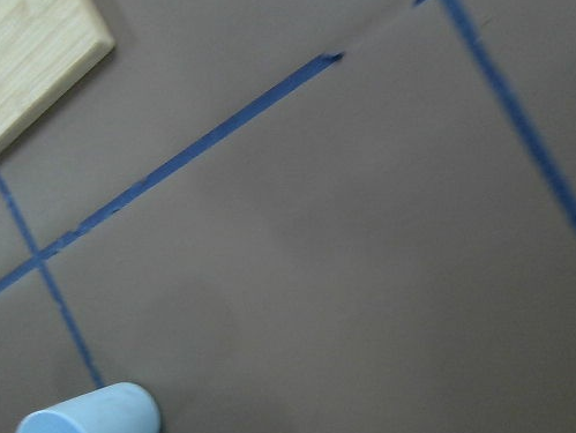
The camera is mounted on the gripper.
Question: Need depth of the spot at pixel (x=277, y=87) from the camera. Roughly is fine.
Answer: 372 mm

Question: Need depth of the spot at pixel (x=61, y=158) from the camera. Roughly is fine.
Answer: 451 mm

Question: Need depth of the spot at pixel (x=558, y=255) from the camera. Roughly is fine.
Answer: 312 mm

